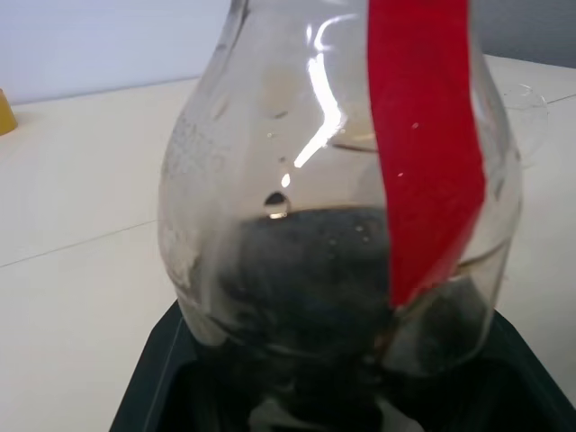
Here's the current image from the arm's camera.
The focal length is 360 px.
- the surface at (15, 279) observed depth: 223 mm
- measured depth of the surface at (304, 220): 188 mm
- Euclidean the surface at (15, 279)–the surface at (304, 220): 190 mm
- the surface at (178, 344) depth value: 66 mm
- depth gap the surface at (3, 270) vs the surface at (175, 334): 161 mm
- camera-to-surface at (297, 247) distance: 176 mm
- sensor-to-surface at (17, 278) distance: 224 mm
